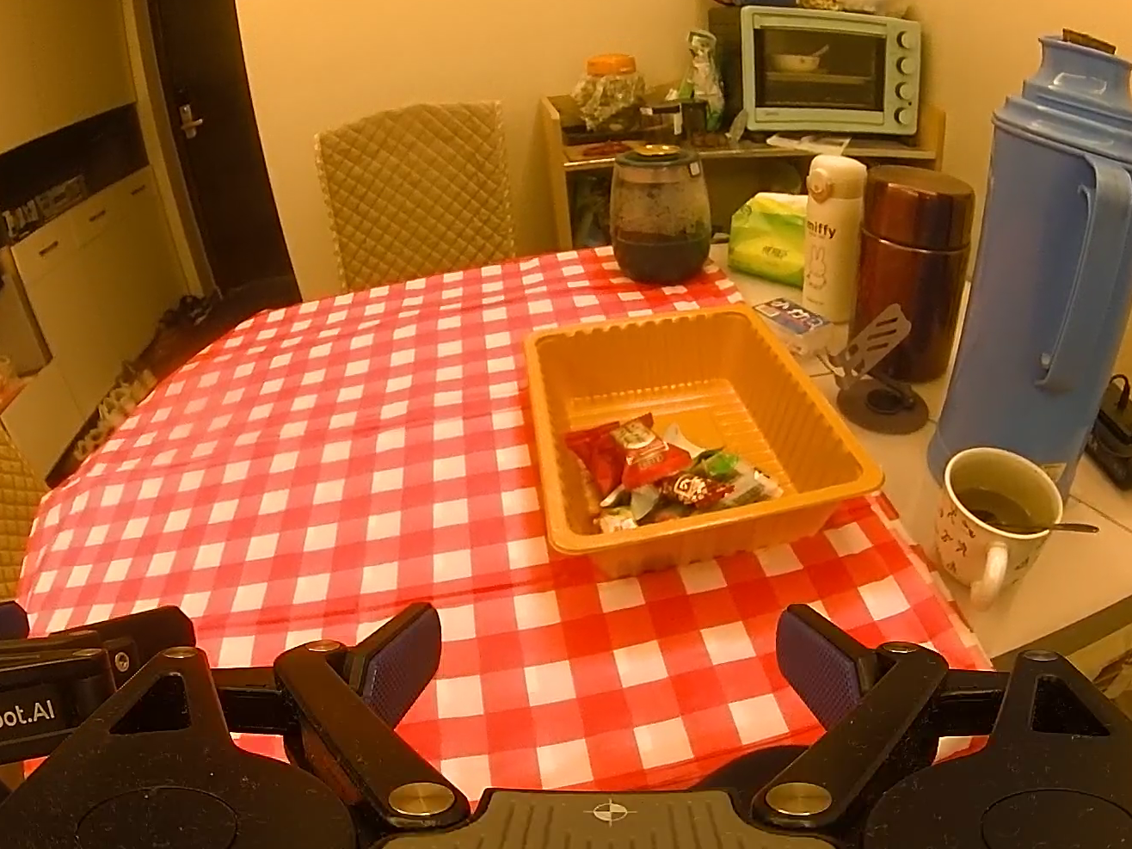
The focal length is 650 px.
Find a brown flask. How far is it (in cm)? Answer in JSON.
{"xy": [917, 269], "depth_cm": 52.6}
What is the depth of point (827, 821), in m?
0.054
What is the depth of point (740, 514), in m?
0.376
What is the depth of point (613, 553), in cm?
39.5
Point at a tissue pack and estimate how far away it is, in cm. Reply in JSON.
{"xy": [771, 243], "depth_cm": 76.8}
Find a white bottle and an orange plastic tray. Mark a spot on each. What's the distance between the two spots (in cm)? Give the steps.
White bottle: pixel (831, 235), depth ≈ 62.7 cm
Orange plastic tray: pixel (809, 407), depth ≈ 46.4 cm
Difference in the image plane ≈ 21.7 cm
Depth difference = 62.7 - 46.4 = 16.3 cm
Distance = √(difference in the image plane² + depth difference²) = √(21.7² + 16.3²) = 27.1 cm
